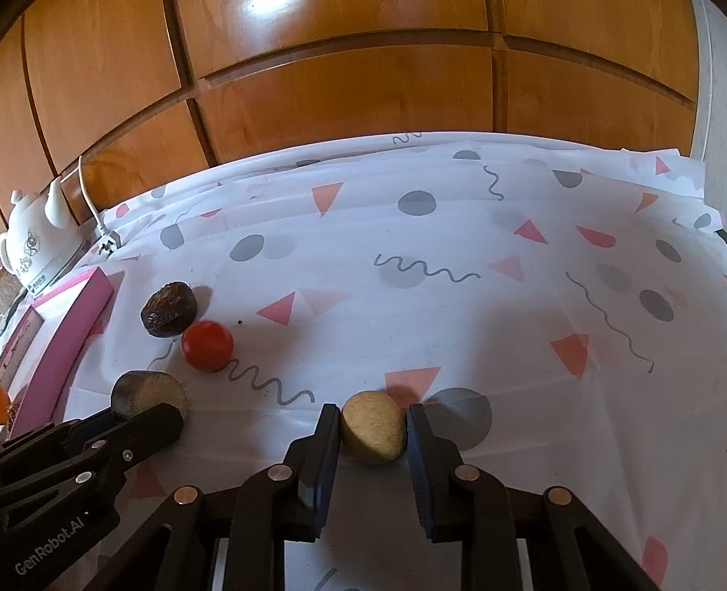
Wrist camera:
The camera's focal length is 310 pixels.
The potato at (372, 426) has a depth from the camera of 10.4 cm.
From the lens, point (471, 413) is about 11.7 cm away.
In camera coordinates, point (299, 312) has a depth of 18.0 cm.
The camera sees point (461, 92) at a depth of 30.7 cm.
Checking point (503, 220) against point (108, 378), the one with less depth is point (108, 378).
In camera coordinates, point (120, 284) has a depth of 23.4 cm.
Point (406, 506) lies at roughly 9.3 cm from the camera.
